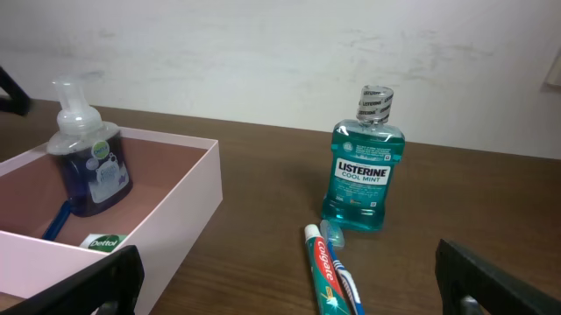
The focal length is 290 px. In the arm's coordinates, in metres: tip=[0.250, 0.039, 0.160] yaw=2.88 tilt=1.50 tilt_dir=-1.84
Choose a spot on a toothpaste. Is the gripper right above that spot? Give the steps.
Toothpaste: pixel (329, 276)
Where the gripper would land: below the image
Offset right in the image ≈ 0.057 m
Offset up in the image ≈ 0.118 m
Image right, in the arm's axes = (cos(yaw), sin(yaw)) = (cos(2.88), sin(2.88)) = (-0.966, 0.259)
Image up, in the arm's axes = (-sin(yaw), cos(yaw)) = (-0.259, -0.966)
Move = offset right × image right + offset up × image up = 0.057 × (-0.966, 0.259) + 0.118 × (-0.259, -0.966) = (-0.086, -0.099) m
New position = tip + move = (0.250, 0.039) + (-0.086, -0.099) = (0.164, -0.060) m
Length of the move = √((-0.086)² + (-0.099)²) = 0.131 m
Lined up (within 0.02 m)? 0.131 ≥ 0.02, so no
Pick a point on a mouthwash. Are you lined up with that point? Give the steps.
Mouthwash: pixel (361, 176)
Where the gripper would land: below the image
Offset right in the image ≈ 0.097 m
Offset up in the image ≈ 0.202 m
Image right, in the arm's axes = (cos(yaw), sin(yaw)) = (cos(2.88), sin(2.88)) = (-0.966, 0.259)
Image up, in the arm's axes = (-sin(yaw), cos(yaw)) = (-0.259, -0.966)
Move = offset right × image right + offset up × image up = 0.097 × (-0.966, 0.259) + 0.202 × (-0.259, -0.966) = (-0.146, -0.170) m
New position = tip + move = (0.250, 0.039) + (-0.146, -0.170) = (0.104, -0.131) m
Length of the move = √((-0.146)² + (-0.170)²) = 0.224 m
Lined up (within 0.02 m)? 0.224 ≥ 0.02, so no
